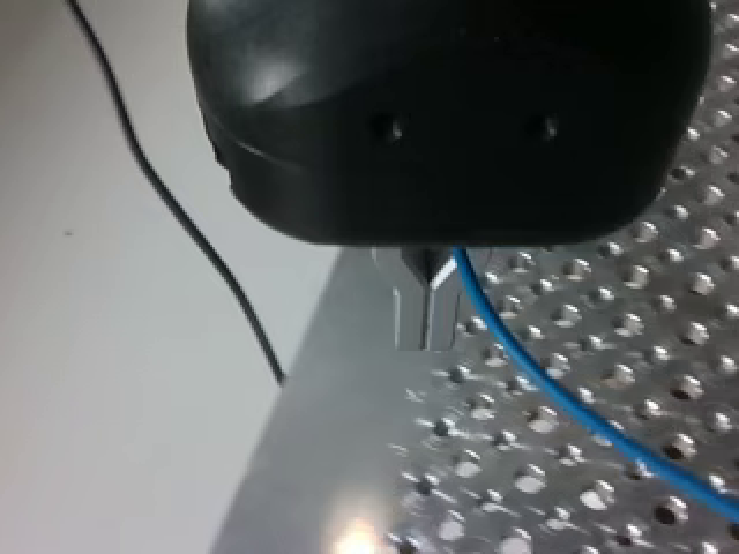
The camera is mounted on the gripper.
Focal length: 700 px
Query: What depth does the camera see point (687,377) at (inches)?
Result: 8.8 inches.
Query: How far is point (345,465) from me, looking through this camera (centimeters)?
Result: 23.1 centimeters.
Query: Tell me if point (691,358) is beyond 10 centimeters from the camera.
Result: Yes.
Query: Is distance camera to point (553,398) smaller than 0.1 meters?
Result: No.
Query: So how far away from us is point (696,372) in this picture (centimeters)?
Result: 22.2 centimeters.
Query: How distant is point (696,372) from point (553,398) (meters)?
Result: 0.046 meters.
